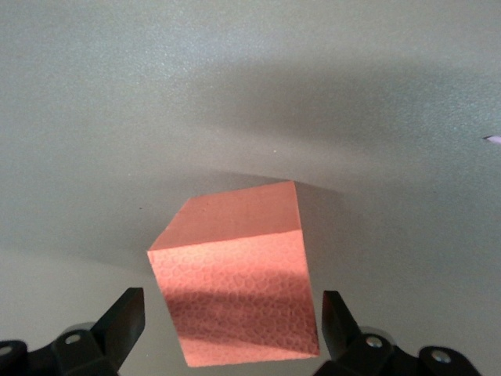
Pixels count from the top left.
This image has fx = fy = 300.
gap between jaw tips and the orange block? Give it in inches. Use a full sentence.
From the end effector fingertips to the orange block it is 2.5 in.
